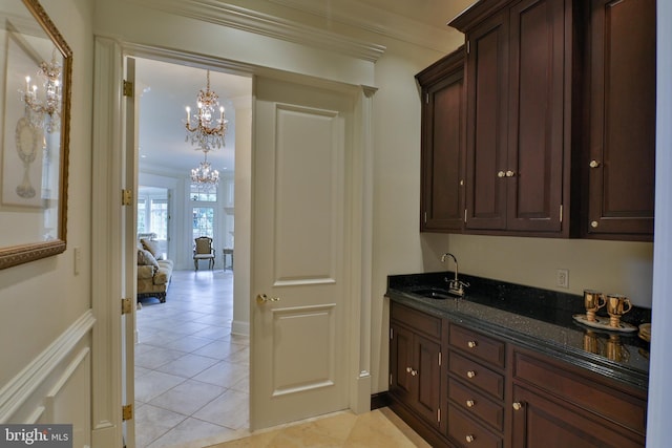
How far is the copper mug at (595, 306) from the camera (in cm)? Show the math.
Edge pixels: (594, 290), (594, 321)
Real size ~ 15.5 cm
Size in the image = 321 - 290 = 31 px
Focal length ~ 340 px
Depth = focal length * real size / size in the image = 340 * 15.5 / 31 = 170.0 cm
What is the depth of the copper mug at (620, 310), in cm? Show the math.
Edge pixels: (619, 295), (619, 328)
Real size ~ 15.3 cm
Size in the image = 328 - 295 = 33 px
Depth = focal length * real size / size in the image = 340 * 15.3 / 33 = 157.6 cm
